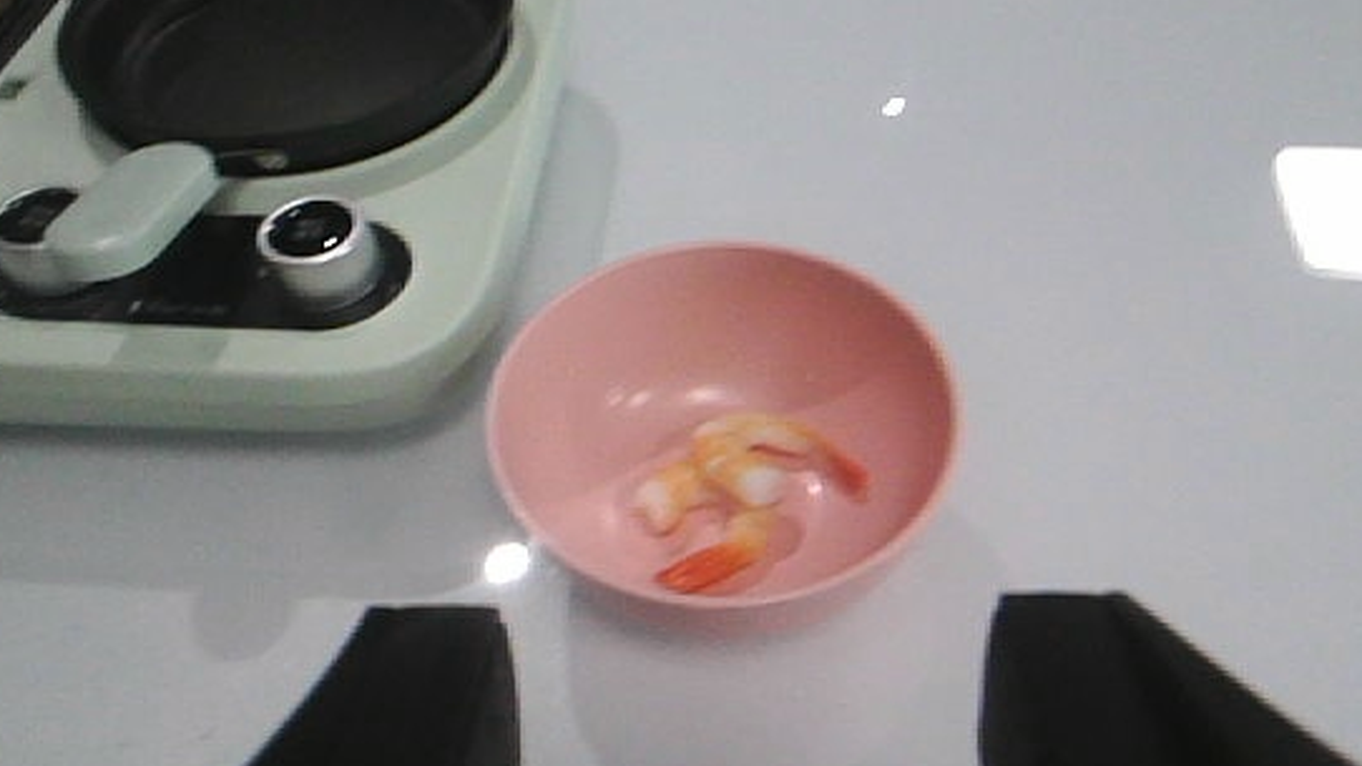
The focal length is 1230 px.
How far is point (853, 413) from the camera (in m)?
0.39
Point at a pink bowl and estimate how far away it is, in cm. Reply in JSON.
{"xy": [679, 337], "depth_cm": 39.2}
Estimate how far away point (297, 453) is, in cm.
41.0
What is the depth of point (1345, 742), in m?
0.34
